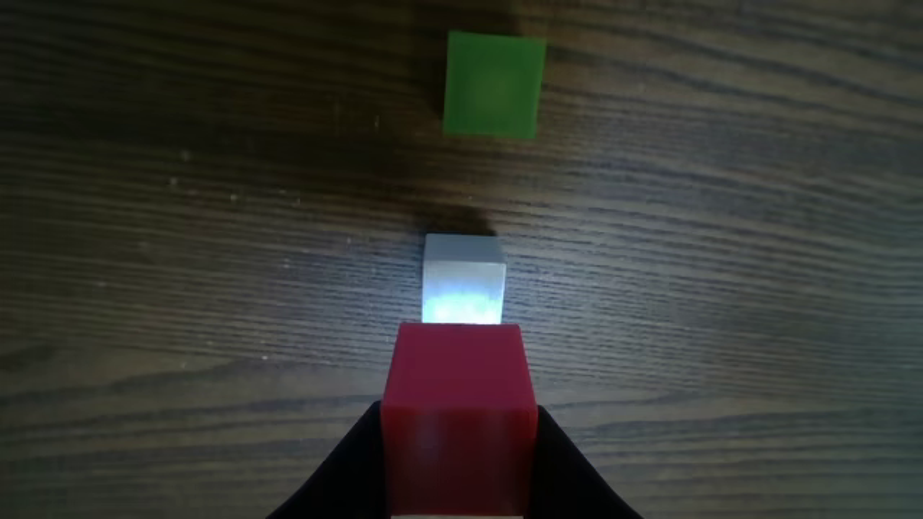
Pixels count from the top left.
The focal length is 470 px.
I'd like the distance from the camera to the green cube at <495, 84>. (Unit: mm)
About 124 millimeters.
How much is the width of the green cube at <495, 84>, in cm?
About 2.5 centimeters.
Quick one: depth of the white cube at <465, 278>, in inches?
About 5.7 inches.
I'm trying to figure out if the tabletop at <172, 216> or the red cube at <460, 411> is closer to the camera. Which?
The red cube.
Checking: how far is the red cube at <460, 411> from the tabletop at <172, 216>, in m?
About 0.138 meters.
